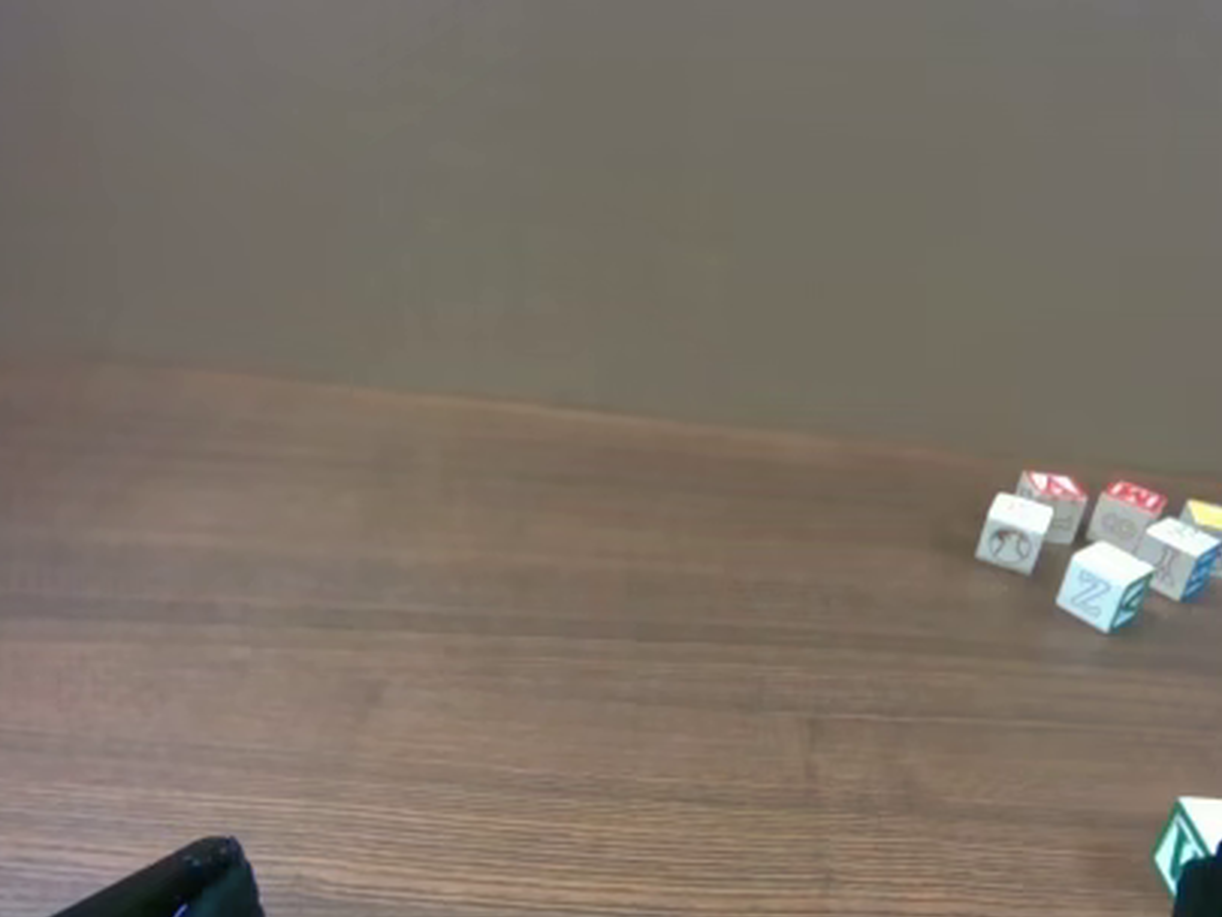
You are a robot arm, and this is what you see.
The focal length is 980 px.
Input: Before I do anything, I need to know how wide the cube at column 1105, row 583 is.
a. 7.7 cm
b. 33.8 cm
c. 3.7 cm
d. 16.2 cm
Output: c
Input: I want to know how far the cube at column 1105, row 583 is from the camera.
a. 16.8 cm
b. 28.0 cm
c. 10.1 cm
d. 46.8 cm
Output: d
